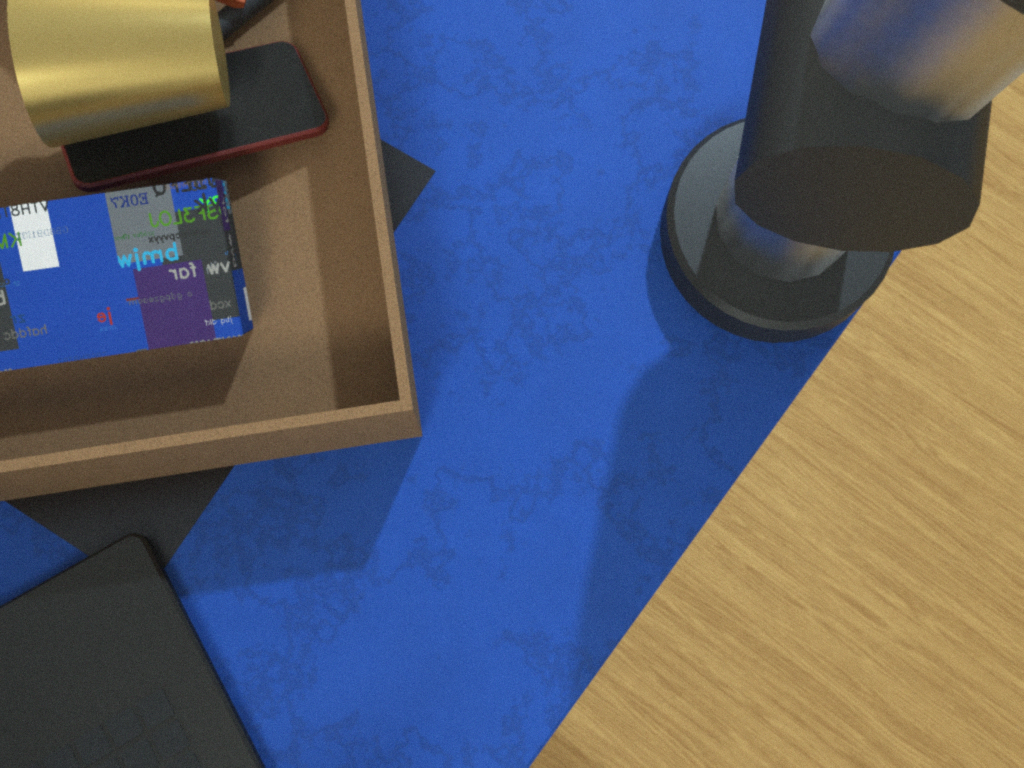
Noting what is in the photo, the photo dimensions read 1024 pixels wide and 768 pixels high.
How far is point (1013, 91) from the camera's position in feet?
4.889

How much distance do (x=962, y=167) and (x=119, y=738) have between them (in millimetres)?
515

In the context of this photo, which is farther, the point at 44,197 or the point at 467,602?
the point at 44,197

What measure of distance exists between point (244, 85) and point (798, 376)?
39.2cm

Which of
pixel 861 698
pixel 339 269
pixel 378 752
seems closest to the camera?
pixel 378 752

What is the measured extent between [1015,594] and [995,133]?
632 millimetres

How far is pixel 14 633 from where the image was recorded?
1.962 feet

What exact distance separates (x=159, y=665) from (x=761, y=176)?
41.7cm

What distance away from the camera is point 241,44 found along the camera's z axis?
27.48 inches

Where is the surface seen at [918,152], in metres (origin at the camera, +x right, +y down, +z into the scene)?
(0.165, -0.094, 0.429)

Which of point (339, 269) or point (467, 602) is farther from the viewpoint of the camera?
point (339, 269)

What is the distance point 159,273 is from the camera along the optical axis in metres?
0.606

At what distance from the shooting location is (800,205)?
1.616ft

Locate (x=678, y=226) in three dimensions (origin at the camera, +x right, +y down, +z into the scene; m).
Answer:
(0.100, -0.095, 0.638)

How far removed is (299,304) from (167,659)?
0.222 m

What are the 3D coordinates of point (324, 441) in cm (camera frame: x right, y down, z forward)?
(-10.8, 3.3, 61.0)

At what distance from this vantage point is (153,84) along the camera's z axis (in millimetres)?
580

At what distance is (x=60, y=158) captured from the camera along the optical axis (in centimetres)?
67.7

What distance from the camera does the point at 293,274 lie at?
0.660 m

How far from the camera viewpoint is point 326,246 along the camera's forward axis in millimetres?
665

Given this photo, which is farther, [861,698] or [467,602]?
[861,698]

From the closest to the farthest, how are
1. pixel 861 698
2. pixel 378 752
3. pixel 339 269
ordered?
pixel 378 752 < pixel 339 269 < pixel 861 698

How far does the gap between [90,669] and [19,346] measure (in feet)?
0.616
